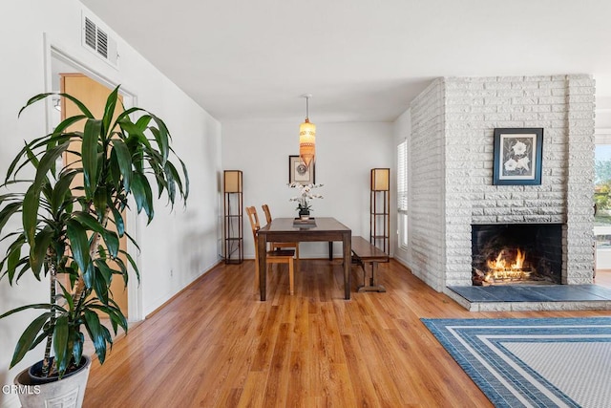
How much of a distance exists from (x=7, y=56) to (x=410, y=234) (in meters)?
4.63

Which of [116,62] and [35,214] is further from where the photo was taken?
[116,62]

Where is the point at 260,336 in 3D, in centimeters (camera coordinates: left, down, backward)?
(37, 110, -249)

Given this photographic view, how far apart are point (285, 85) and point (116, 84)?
1.87 m

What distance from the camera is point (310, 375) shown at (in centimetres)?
194

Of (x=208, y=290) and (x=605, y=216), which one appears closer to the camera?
(x=208, y=290)

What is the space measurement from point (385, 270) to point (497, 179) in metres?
2.02

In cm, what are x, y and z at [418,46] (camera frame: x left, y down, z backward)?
(-105, -147, -281)

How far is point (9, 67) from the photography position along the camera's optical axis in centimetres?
163

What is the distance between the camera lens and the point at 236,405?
167 cm

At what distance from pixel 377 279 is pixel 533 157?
237 centimetres

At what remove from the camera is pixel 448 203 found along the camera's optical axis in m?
3.56

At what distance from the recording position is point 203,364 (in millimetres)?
2092

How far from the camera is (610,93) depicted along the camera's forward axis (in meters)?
4.21

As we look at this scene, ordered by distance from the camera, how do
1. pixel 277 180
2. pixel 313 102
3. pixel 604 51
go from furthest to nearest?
pixel 277 180, pixel 313 102, pixel 604 51

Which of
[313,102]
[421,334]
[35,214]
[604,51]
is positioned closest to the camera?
[35,214]

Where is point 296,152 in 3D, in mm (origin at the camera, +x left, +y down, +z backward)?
(169, -962, -5625)

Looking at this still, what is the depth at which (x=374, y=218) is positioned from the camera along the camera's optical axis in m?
5.50

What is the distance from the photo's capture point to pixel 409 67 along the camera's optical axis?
10.7ft

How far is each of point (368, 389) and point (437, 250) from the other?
2329mm

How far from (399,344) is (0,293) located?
252 centimetres

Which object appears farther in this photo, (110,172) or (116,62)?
(116,62)

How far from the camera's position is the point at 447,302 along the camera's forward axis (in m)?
3.29
